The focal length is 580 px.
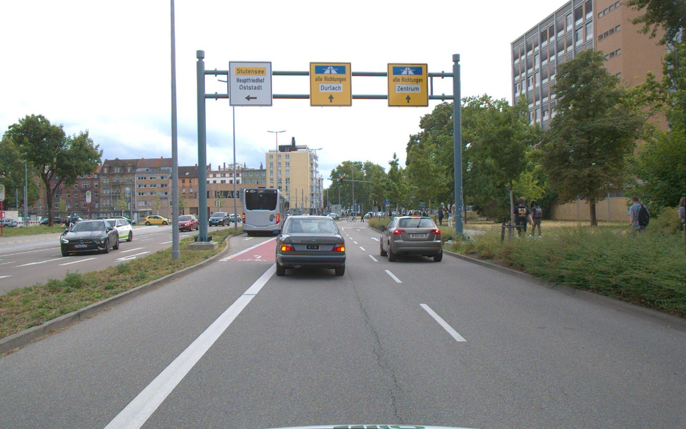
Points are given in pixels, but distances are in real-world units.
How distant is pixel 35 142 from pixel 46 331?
5765 centimetres

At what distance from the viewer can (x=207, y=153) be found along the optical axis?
23.3 metres

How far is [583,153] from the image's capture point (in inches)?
1447

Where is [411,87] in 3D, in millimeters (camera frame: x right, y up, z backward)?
(2640, 4967, -24270)

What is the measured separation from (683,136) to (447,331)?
817 inches

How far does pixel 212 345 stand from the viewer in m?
6.69

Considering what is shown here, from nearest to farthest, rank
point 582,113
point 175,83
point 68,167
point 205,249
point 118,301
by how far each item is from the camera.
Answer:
point 118,301, point 175,83, point 205,249, point 582,113, point 68,167

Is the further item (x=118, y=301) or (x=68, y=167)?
(x=68, y=167)

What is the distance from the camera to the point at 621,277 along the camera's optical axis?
30.6ft

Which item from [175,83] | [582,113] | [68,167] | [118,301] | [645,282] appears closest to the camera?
[645,282]

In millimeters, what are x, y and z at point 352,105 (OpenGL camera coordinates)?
(153, 4097, -23660)

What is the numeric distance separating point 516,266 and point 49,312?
11222 mm

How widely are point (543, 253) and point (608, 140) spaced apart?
1150 inches

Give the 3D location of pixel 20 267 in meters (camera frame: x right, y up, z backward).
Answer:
(-11.03, -1.82, -19.41)

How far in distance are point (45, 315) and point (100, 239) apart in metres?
18.0

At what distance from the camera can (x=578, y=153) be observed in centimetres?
3694

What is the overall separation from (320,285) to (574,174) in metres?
29.6

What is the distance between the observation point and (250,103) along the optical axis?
23.5 meters

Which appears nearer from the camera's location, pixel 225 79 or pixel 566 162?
pixel 225 79

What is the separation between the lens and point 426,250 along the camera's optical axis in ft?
58.8

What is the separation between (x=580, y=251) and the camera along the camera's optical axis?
37.0ft

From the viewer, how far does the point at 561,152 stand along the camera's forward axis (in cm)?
4056

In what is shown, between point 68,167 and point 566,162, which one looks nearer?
point 566,162
